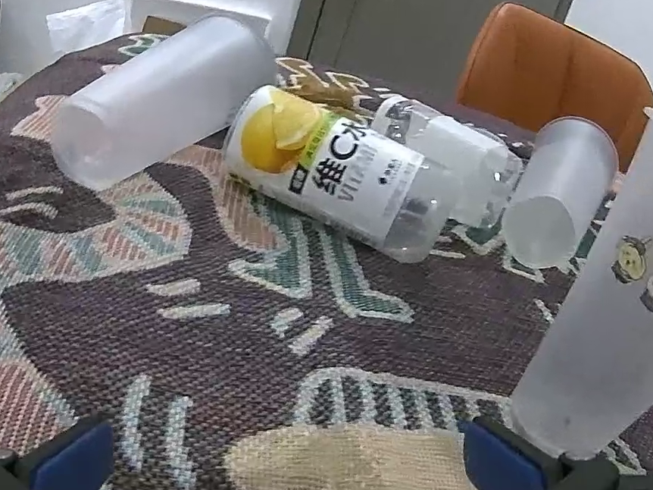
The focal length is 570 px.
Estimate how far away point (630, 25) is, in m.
1.279
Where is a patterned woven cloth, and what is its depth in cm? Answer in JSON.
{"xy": [285, 381], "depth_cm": 22.8}
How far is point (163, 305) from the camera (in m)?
0.241
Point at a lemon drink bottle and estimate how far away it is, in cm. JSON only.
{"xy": [319, 162], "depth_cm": 29.3}
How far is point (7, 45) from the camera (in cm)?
160.8
